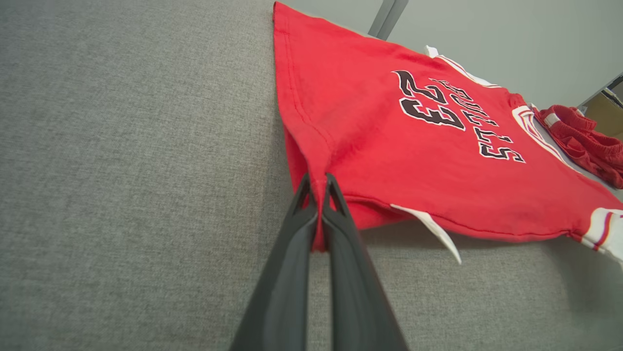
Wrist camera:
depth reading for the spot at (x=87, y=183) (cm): 11.1
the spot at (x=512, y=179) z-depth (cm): 22.1
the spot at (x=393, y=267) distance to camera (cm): 14.7
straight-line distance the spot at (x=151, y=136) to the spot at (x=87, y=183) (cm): 3.9
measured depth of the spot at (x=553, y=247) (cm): 20.7
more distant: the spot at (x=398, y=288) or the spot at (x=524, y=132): spot at (x=524, y=132)
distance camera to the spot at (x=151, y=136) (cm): 13.5
